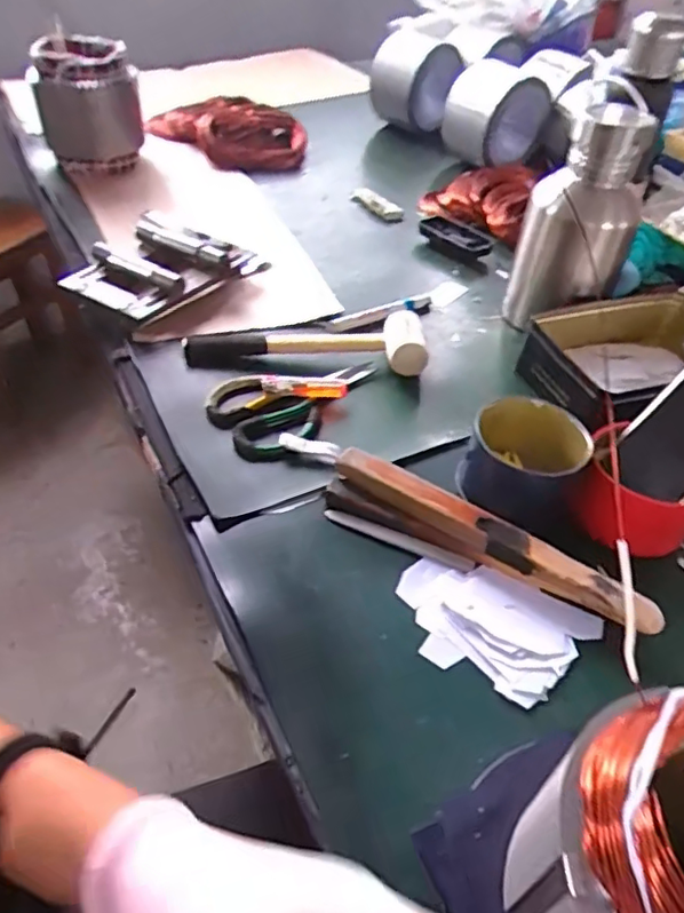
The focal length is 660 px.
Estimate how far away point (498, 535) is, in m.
0.520
